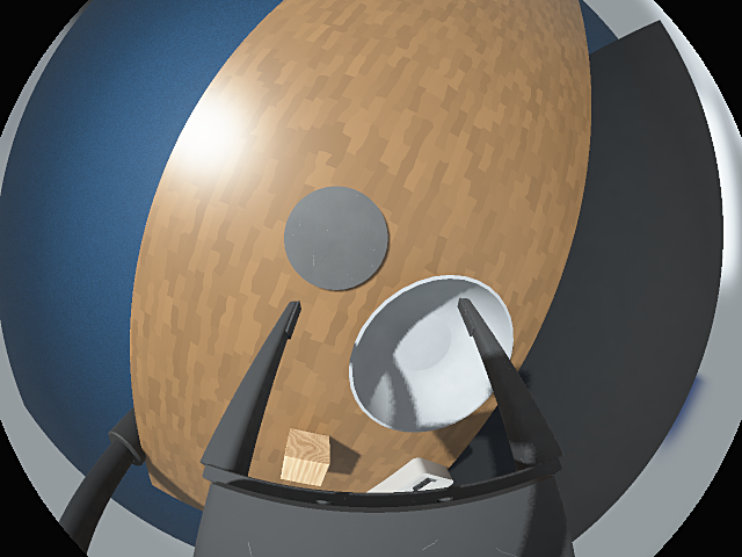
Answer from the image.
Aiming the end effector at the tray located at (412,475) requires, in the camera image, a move down.
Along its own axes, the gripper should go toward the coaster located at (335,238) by 39 mm to the left and 6 mm up.
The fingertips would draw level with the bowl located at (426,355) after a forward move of 56 mm.
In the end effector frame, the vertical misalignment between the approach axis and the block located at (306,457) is 191 mm down.
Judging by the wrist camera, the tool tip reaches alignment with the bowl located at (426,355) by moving down.
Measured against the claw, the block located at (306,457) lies left.
